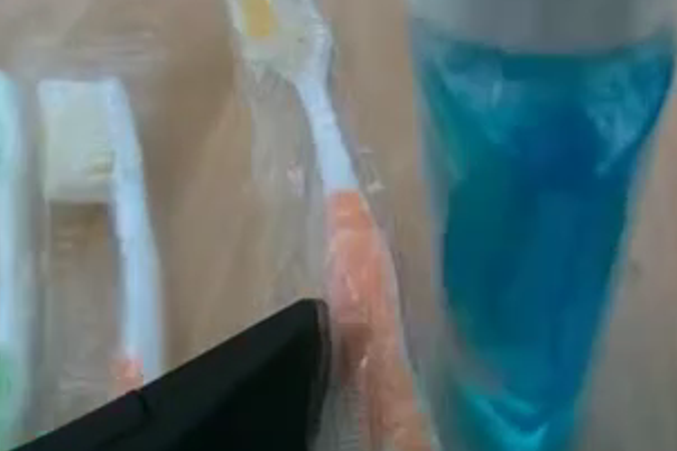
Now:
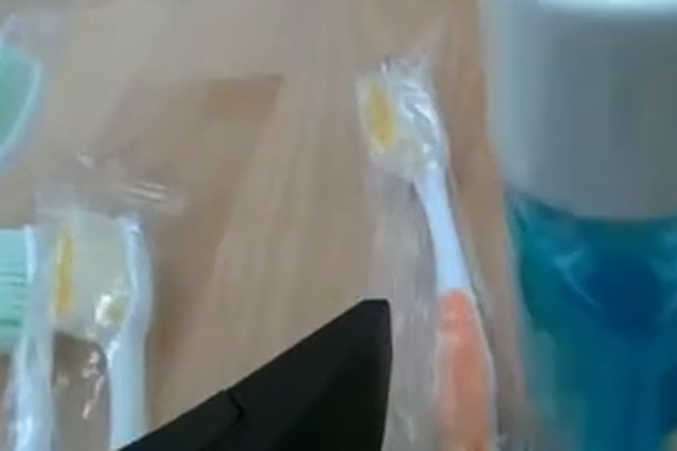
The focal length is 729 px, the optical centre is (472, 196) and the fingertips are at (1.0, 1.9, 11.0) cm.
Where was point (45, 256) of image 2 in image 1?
[15, 103]
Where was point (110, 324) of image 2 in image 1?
[95, 177]
